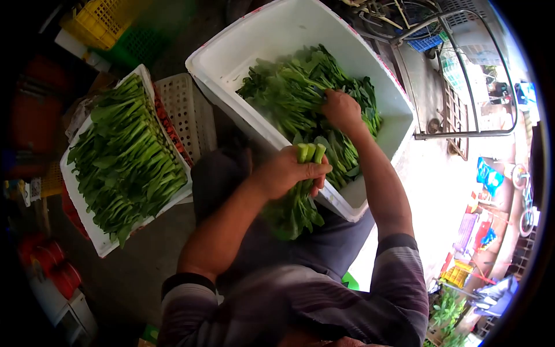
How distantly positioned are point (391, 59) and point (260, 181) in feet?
3.365

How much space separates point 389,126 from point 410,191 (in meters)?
1.020

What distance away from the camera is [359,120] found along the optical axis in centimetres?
34.7

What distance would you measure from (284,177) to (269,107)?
25.9 cm

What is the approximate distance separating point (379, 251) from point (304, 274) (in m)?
0.170

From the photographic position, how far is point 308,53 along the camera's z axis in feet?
1.696

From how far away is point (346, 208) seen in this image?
0.396m

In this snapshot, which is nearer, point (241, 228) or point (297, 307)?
point (297, 307)

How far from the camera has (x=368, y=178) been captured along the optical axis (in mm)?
343

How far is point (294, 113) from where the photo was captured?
1.657 feet

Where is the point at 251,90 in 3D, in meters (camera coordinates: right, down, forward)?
(-0.069, -0.237, 0.512)

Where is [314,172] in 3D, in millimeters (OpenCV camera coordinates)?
(65, 8, 273)

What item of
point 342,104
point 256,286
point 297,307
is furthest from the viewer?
point 342,104

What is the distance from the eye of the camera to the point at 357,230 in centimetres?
46.6

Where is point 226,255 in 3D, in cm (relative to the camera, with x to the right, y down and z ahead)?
(-9.6, 17.9, 31.8)

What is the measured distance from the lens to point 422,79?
39.71 inches

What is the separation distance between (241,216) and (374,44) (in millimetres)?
1016

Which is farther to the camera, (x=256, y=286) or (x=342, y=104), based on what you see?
(x=342, y=104)

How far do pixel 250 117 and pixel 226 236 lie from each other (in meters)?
0.237

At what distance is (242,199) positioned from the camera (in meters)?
0.296

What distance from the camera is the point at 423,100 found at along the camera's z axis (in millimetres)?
1045

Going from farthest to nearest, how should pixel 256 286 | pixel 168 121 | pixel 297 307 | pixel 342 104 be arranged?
pixel 168 121 > pixel 342 104 > pixel 256 286 > pixel 297 307

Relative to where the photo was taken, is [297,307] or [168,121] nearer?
[297,307]
